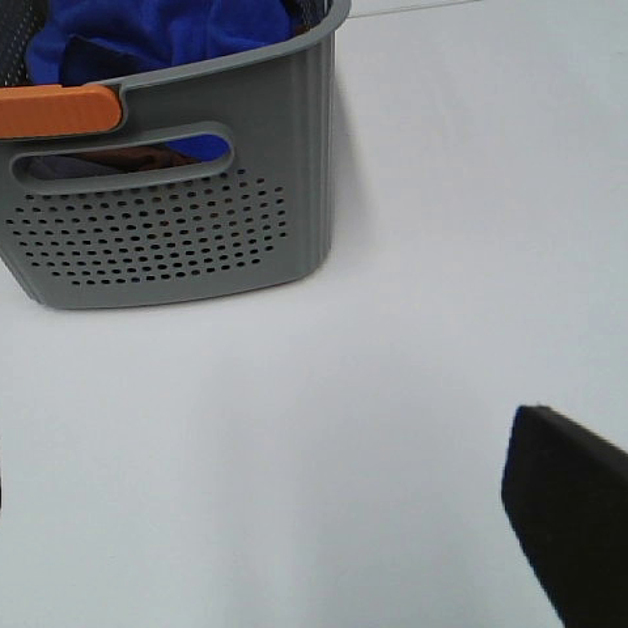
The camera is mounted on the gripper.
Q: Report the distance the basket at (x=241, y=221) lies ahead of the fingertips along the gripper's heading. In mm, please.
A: I'd say 288 mm.
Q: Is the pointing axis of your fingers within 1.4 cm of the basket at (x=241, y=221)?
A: Nope
